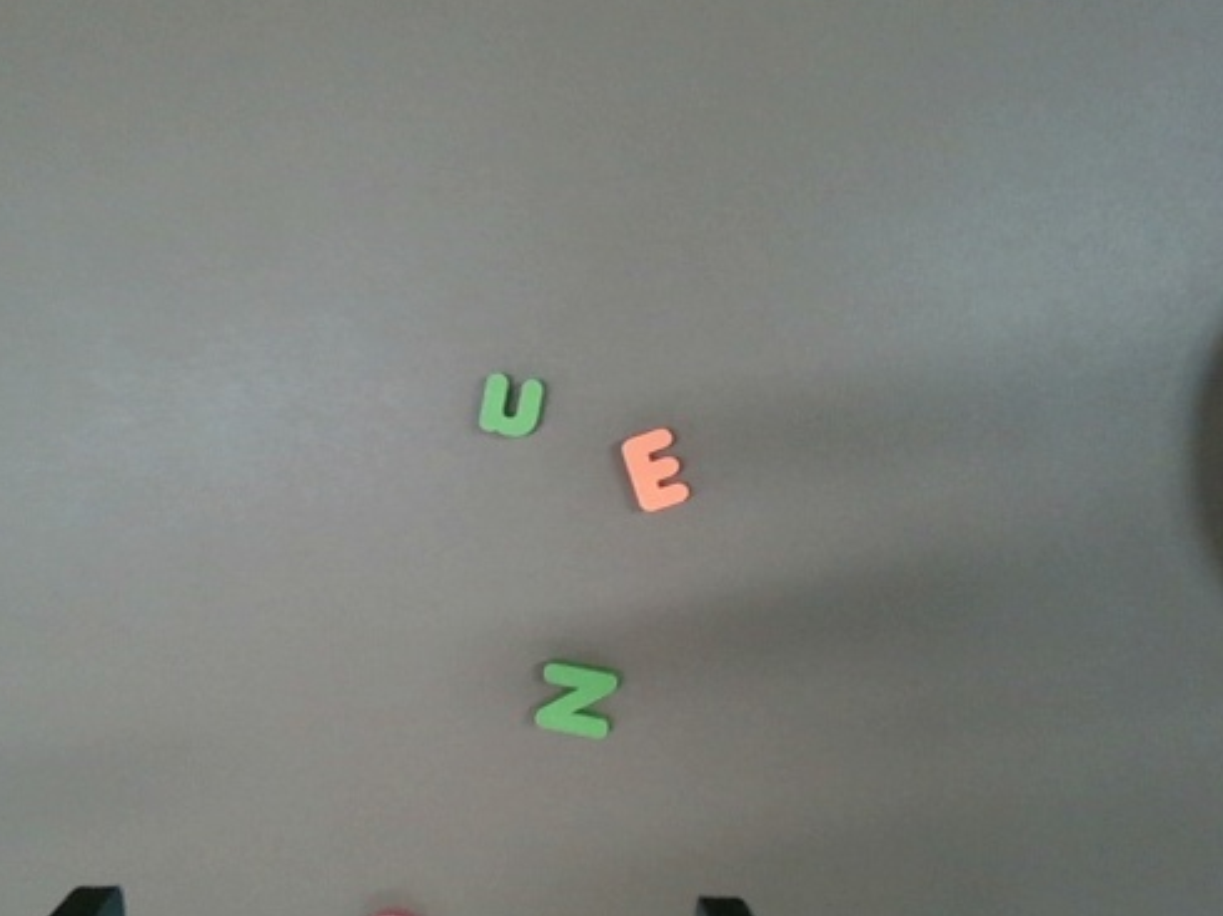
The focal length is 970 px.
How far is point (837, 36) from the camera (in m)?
0.374
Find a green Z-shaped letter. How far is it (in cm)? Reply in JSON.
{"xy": [590, 685], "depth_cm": 41.9}
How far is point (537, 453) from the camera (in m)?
0.409
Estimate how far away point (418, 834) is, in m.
0.442
